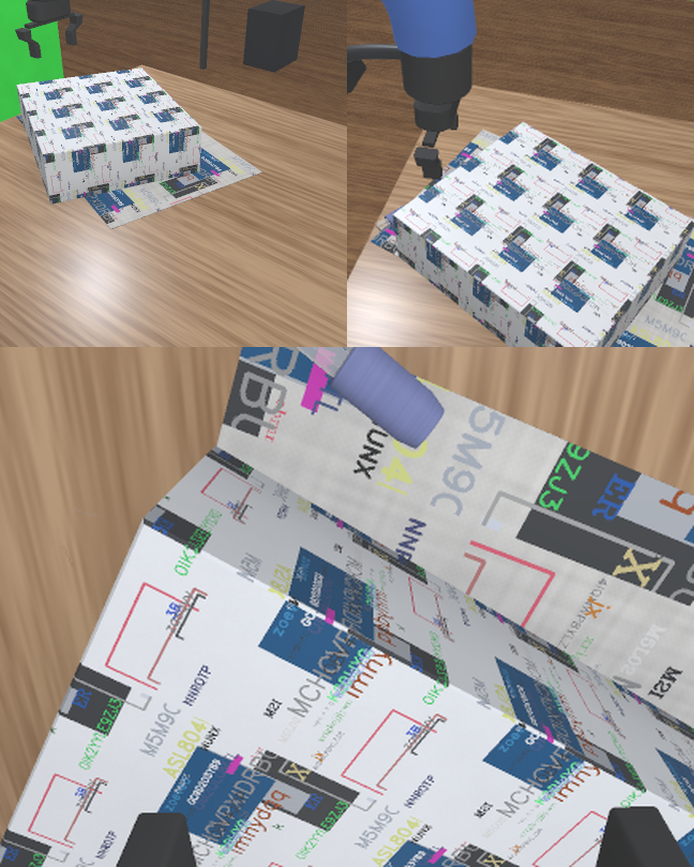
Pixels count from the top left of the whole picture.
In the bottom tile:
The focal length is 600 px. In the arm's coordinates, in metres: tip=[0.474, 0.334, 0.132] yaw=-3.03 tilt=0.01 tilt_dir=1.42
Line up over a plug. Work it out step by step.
Plug: at (380, 390)
Where the gripper would land: (386, 683)
Offset right in the image ≈ 0.001 m
Offset up in the image ≈ 0.060 m
Image right, in the arm's axes = (cos(yaw), sin(yaw)) = (cos(-3.03), sin(-3.03)) = (-0.994, -0.111)
Image up, in the arm's axes = (-sin(yaw), cos(yaw)) = (0.111, -0.994)
Move = offset right × image right + offset up × image up = 0.001 × (-0.994, -0.111) + 0.060 × (0.111, -0.994) = (0.006, -0.060) m
Goal = tip + move = (0.474, 0.334) + (0.006, -0.060) = (0.480, 0.274) m
Distance to move = √(0.006² + (-0.060)²) = 0.060 m
Lined up already (within 0.02 m)? 0.060 ≥ 0.02, so no
